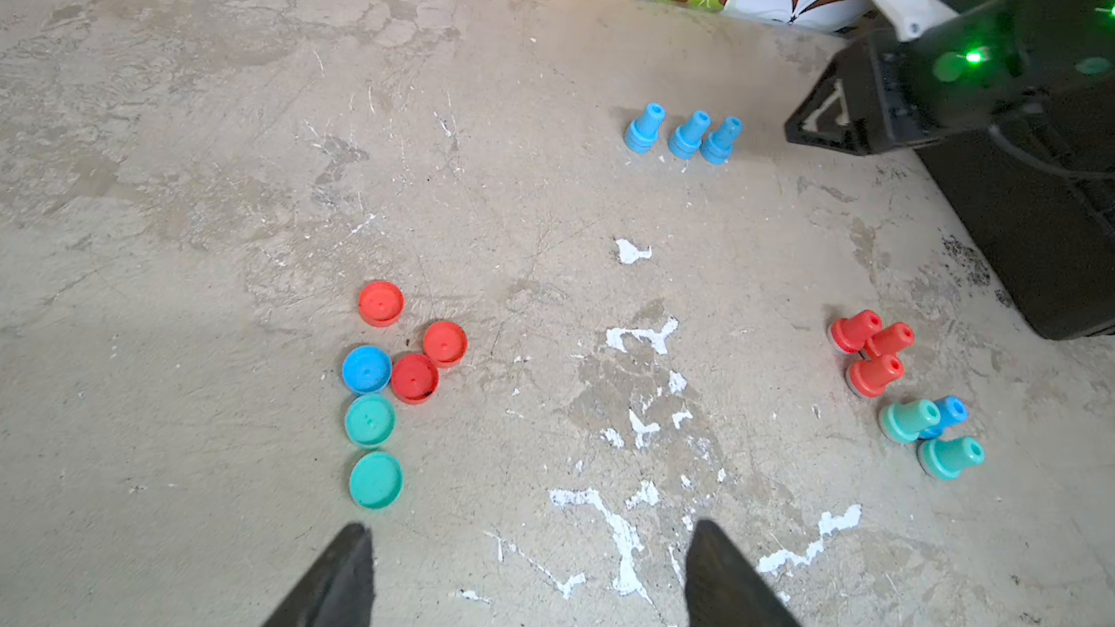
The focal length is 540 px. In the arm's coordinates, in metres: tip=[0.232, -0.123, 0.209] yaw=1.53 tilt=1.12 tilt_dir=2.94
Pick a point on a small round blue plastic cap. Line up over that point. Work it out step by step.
Small round blue plastic cap: pixel (369, 368)
Going straight down, the gripper lands at: (403, 622)
Error right in the image ≈ -0.036 m
Error up in the image ≈ 0.111 m
Image right, in the arm's axes = (cos(yaw), sin(yaw)) = (cos(1.53), sin(1.53)) = (0.041, 0.999)
Image up, in the arm's axes = (-sin(yaw), cos(yaw)) = (-0.999, 0.041)
Move = error right × image right + error up × image up = -0.036 × (0.041, 0.999) + 0.111 × (-0.999, 0.041) = (-0.112, -0.031) m
New position = tip + move = (0.232, -0.123) + (-0.112, -0.031) = (0.120, -0.154) m
Length of the move = √((-0.112)² + (-0.031)²) = 0.116 m
Lined up already (within 0.02 m)? 0.116 ≥ 0.02, so no
